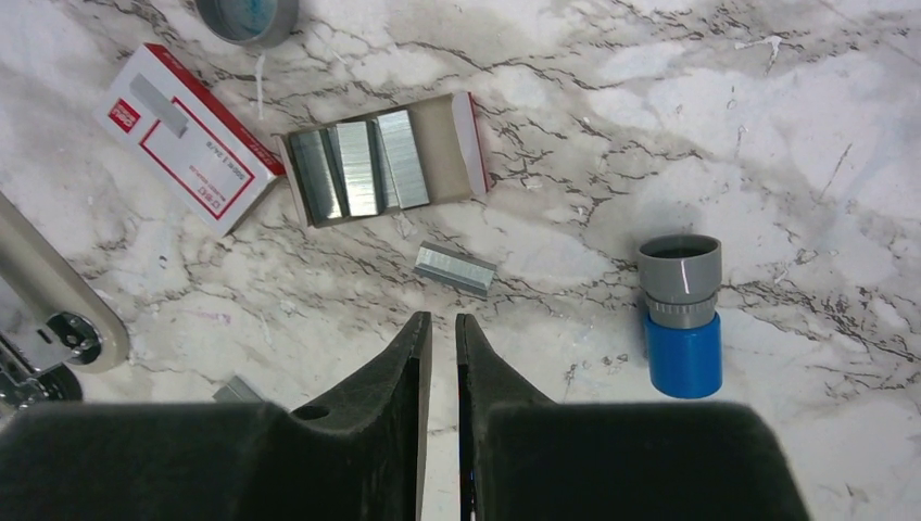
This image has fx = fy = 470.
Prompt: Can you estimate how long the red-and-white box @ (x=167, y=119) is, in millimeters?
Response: Approximately 69 millimeters.

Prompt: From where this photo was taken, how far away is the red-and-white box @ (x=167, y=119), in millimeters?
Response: Looks like 184 millimeters.

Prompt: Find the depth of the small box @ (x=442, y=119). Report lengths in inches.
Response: Somewhere near 7.0 inches.

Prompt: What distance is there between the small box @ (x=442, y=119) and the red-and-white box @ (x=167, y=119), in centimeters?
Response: roughly 10.9 centimeters

